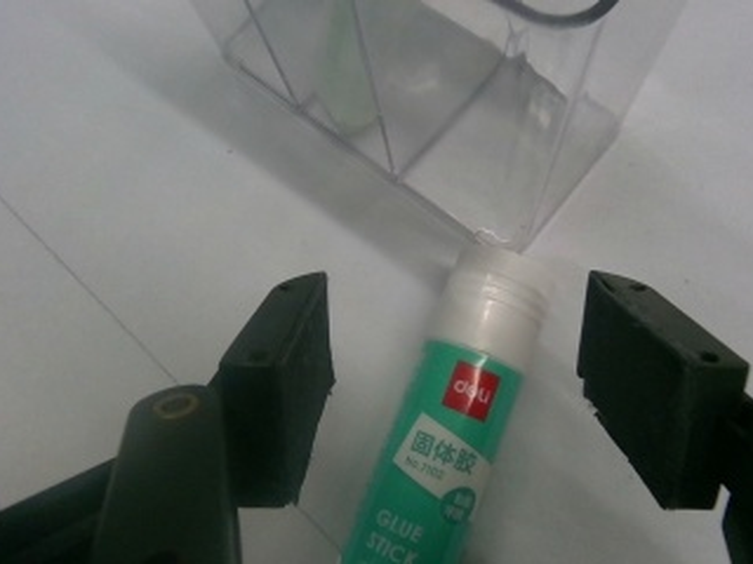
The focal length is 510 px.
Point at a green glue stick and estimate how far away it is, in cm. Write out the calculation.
Pixel: (441, 447)
Endpoints: (404, 398), (499, 434)
Span in pixels = √((499 − 404)² + (434 − 398)²) = 102 px
Physical span ≈ 2.2 cm
Distance from the camera = focal length × physical span ÷ span in pixels = 510 × 2.2 ÷ 102 = 11.0 cm
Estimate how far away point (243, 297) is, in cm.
14.9
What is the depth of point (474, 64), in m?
0.166
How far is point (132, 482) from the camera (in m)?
0.053
